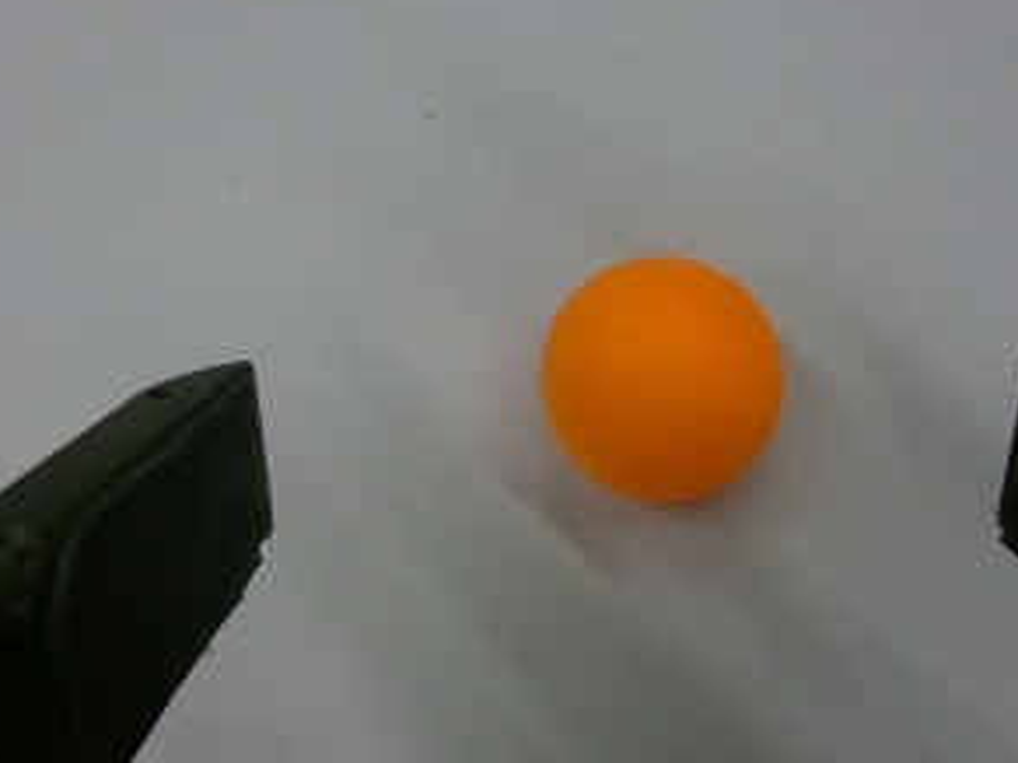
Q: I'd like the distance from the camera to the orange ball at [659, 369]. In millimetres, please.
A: It's roughly 108 millimetres from the lens.
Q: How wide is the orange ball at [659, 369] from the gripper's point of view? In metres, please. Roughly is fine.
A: Just about 0.04 metres.
